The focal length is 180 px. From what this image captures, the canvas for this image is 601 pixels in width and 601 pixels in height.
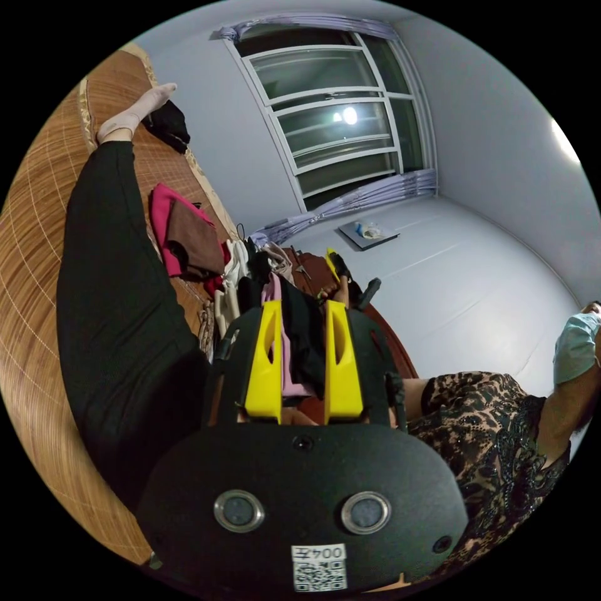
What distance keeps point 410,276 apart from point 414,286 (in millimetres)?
122

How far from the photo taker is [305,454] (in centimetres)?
4.3

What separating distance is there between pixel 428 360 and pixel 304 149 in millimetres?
2460

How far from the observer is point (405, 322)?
1243 mm

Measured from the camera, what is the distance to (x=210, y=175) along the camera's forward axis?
140.8cm

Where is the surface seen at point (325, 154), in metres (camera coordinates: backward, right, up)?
(-1.696, 0.270, 1.875)

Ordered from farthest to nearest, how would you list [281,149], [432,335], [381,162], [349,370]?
1. [381,162]
2. [281,149]
3. [432,335]
4. [349,370]

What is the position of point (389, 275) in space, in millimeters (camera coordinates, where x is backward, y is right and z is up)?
(-1529, 803, 283)

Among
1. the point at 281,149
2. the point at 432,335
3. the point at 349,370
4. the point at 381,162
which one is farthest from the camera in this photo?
the point at 381,162

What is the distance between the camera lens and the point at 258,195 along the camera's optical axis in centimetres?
174.8

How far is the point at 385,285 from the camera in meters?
1.478

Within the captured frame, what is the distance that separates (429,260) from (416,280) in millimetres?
345

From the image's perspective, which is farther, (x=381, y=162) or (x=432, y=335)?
(x=381, y=162)

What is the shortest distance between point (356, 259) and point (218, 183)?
5.627 feet

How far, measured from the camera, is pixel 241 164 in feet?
4.751

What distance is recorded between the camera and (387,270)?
61.87 inches

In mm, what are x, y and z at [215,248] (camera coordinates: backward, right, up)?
(-509, -284, 186)

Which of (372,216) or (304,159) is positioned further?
(372,216)

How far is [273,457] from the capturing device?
0.042 metres

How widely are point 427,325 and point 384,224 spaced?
1438 mm

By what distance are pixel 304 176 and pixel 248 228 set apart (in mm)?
953

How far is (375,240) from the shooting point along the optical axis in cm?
181.8

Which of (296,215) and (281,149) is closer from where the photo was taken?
(281,149)
